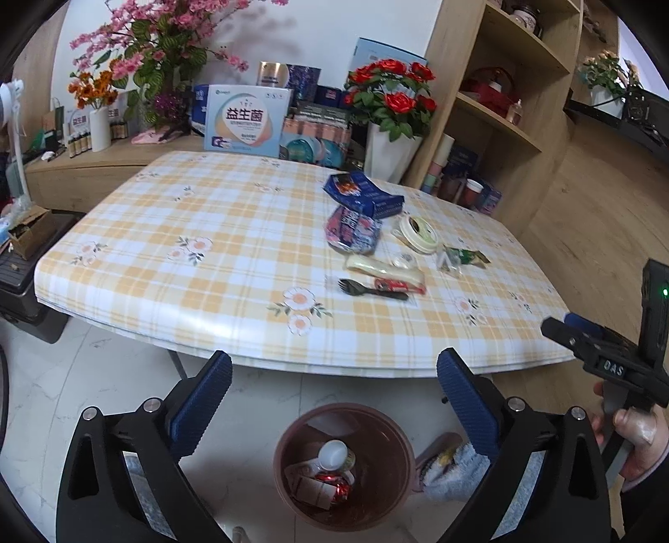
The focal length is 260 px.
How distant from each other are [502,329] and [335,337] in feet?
0.979

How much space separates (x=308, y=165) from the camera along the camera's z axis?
68.1cm

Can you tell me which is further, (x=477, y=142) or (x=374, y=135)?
(x=477, y=142)

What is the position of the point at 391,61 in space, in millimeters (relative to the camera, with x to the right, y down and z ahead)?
(159, -583, 497)

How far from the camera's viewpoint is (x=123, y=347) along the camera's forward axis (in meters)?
0.619

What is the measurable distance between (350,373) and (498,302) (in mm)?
334

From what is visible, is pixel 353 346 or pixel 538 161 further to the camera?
pixel 538 161

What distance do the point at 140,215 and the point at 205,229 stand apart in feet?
0.480

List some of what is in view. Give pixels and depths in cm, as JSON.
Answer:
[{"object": "white-capped bottle", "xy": [335, 455], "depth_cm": 52.6}, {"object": "brown trash bin", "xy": [376, 435], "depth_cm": 47.8}, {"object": "red crumpled wrapper", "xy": [335, 487], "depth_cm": 46.6}]

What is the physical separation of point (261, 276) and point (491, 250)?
1.907 feet

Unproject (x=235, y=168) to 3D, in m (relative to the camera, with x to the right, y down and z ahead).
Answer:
(-0.243, -0.271, 0.569)

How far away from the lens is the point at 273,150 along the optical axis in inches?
29.37

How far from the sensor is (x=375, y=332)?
0.307 meters

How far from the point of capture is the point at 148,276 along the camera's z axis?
274mm

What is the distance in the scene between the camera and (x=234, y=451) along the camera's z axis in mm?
528

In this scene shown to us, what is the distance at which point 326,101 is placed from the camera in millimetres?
781

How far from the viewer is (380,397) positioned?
2.466 ft

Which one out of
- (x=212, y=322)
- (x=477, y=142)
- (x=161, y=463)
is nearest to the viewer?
(x=161, y=463)
